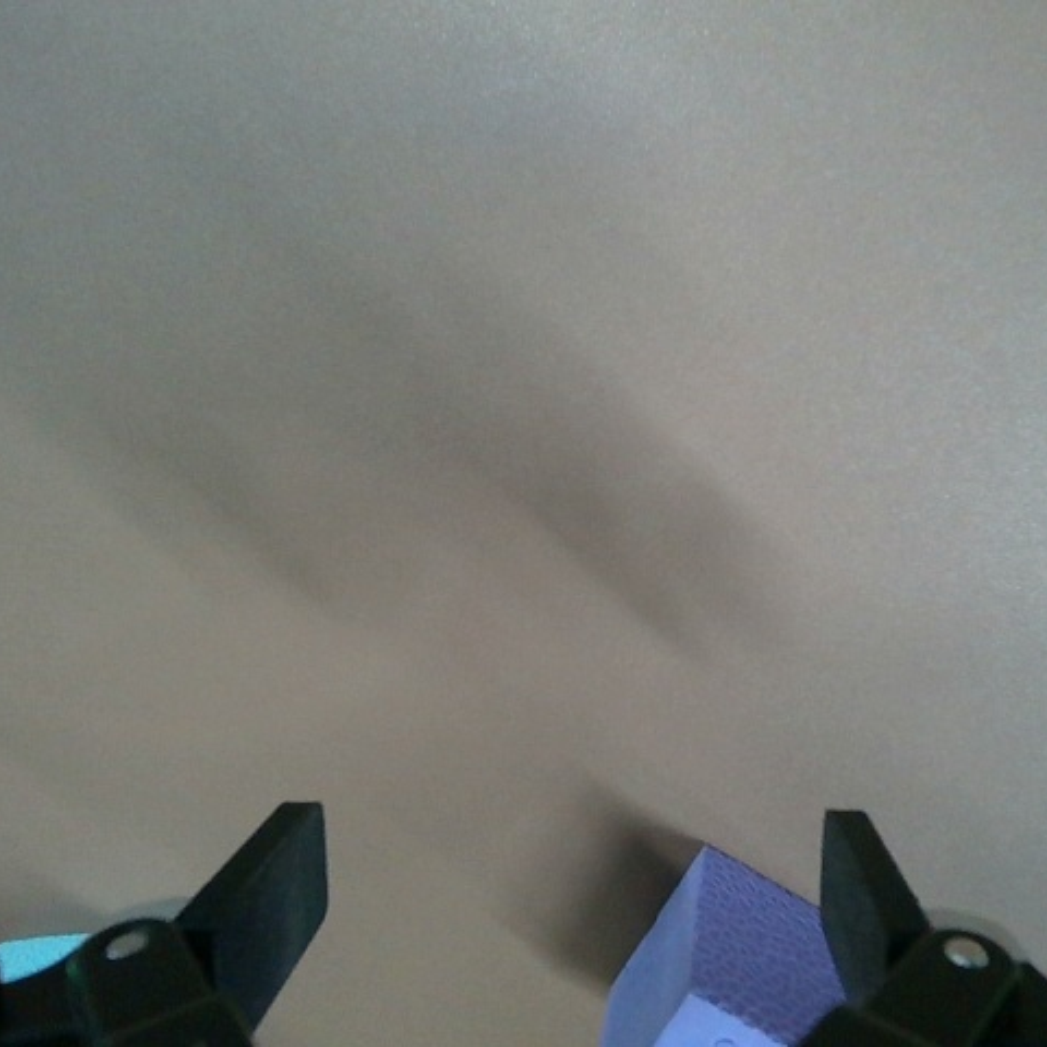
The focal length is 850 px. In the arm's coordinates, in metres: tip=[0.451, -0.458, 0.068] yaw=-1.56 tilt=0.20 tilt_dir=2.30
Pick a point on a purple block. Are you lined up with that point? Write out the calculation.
Purple block: pixel (736, 969)
Where the gripper would land: (632, 693)
Gap right in the image ≈ 0.030 m
Gap up in the image ≈ -0.054 m
Image right, in the arm's axes = (cos(yaw), sin(yaw)) = (cos(-1.56), sin(-1.56)) = (0.011, -1.000)
Image up, in the arm's axes = (-sin(yaw), cos(yaw)) = (1.000, 0.011)
Move = gap right × image right + gap up × image up = 0.030 × (0.011, -1.000) + (-0.054) × (1.000, 0.011) = (-0.054, -0.031) m
Target = tip + move = (0.451, -0.458) + (-0.054, -0.031) = (0.397, -0.489) m
Distance to move = √((-0.054)² + (-0.031)²) = 0.062 m
Lined up (within 0.02 m)? 0.062 ≥ 0.02, so no
